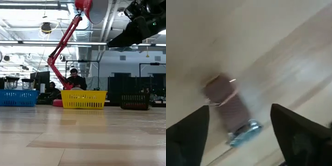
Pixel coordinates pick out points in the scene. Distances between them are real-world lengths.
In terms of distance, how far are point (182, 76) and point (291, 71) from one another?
115mm

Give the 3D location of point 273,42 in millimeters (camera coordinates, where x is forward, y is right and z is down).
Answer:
(137, 21, -36)

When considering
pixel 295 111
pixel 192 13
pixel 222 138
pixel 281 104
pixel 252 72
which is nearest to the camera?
pixel 192 13

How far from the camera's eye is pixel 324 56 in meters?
0.185

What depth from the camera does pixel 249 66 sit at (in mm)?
138

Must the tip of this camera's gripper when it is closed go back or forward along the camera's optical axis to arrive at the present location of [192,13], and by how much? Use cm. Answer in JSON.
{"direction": "back", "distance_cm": 1.8}

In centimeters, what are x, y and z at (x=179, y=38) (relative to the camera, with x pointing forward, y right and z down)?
(9.4, -4.6, -3.0)

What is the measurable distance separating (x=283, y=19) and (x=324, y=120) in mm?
228

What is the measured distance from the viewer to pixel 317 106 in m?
0.246

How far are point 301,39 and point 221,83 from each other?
9.2 centimetres

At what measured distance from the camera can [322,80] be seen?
213 millimetres

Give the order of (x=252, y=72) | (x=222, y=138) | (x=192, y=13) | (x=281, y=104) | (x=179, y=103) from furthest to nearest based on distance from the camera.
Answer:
(x=281, y=104) → (x=222, y=138) → (x=252, y=72) → (x=179, y=103) → (x=192, y=13)

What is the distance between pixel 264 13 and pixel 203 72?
6.6cm

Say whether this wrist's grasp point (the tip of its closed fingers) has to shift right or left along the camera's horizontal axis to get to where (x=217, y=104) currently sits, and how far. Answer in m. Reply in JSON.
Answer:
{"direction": "left", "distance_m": 0.020}

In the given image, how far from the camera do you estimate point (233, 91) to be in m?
0.114

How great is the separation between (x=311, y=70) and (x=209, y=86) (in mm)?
128

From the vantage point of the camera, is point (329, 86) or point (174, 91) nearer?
point (174, 91)

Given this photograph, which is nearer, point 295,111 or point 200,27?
point 200,27

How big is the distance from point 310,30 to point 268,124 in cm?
12.2

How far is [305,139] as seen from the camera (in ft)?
0.234

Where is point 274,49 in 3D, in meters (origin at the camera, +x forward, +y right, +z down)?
(0.142, 0.022, -0.031)

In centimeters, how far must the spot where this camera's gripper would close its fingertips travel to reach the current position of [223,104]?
1.6

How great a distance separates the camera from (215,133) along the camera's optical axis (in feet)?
0.529

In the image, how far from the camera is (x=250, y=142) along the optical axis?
20.7 cm

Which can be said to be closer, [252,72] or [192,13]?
[192,13]

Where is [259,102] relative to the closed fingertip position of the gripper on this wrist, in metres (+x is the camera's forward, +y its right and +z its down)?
(0.061, 0.016, 0.001)

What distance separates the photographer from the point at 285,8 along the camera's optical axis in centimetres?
12.5
